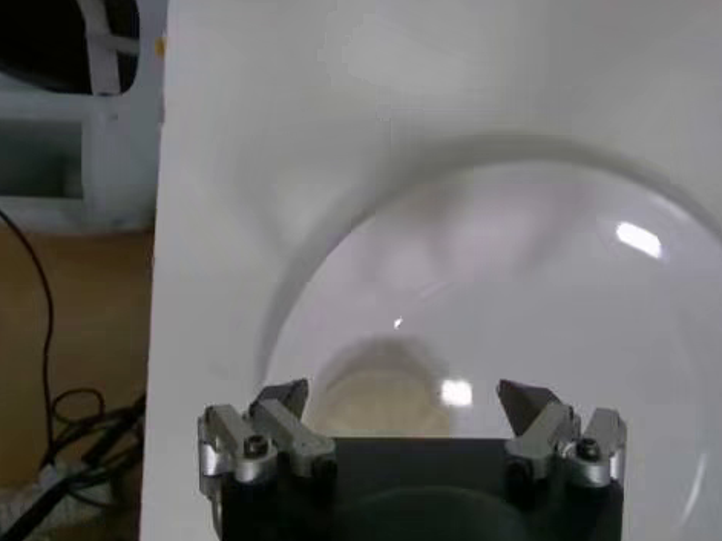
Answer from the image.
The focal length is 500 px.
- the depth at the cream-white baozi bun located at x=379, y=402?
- The camera is 303 millimeters from the cream-white baozi bun located at x=379, y=402.
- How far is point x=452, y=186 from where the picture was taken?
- The depth is 290 millimeters.
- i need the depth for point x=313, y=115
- That's 306 millimeters.
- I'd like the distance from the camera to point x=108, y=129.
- I'd estimate 806 millimeters.
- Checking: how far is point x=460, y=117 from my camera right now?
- I'd estimate 305 millimeters.
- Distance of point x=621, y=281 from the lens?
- About 301 millimeters.
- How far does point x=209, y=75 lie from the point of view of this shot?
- The depth is 307 millimeters.
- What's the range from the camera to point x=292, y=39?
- About 307 millimeters from the camera.
